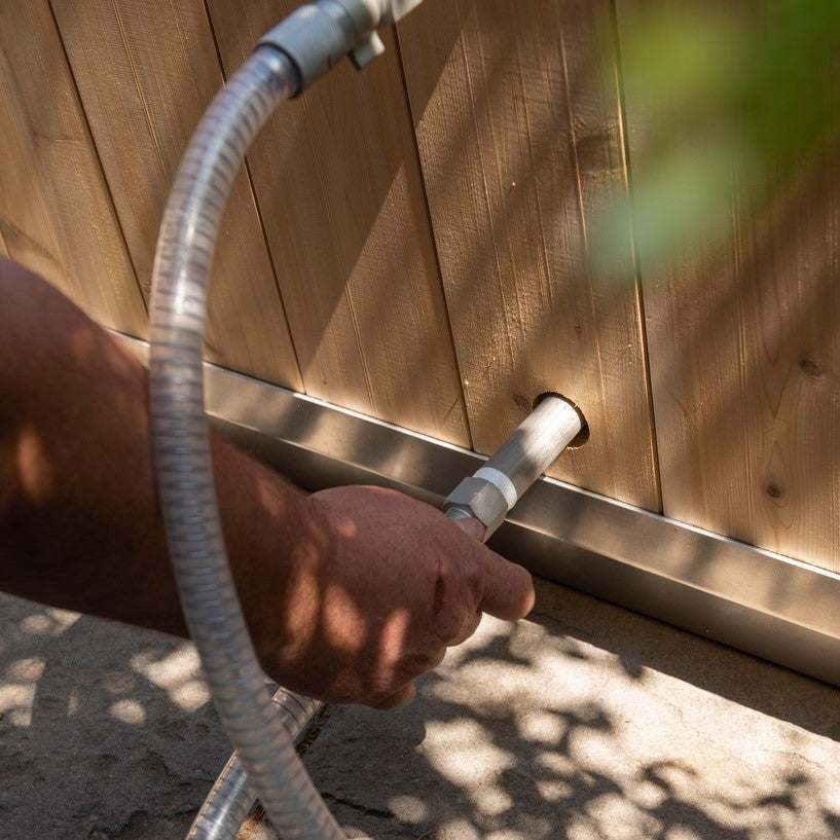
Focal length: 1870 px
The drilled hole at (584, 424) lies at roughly one hundred ten centimetres from the camera.
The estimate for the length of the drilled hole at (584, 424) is four centimetres.
